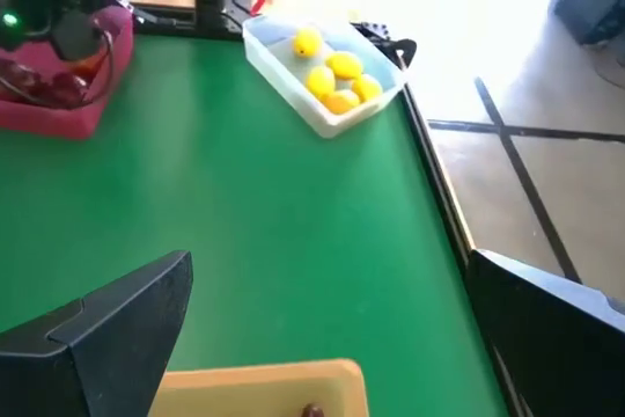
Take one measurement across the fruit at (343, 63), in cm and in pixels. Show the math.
Real span ≈ 6.4 cm
Edges: (333, 53), (357, 77)
Span in pixels = √((357 − 333)² + (77 − 53)²) = 34 px
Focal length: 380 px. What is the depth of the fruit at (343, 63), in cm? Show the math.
Depth = focal length × real span / span in pixels = 380 × 6.4 / 34 = 71.5 cm
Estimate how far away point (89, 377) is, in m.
0.063
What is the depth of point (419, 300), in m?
0.516
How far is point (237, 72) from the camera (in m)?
0.684
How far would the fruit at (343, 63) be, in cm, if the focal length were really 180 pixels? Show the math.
Depth = focal length × real span / span in pixels = 180 × 6.4 / 34 = 33.9 cm
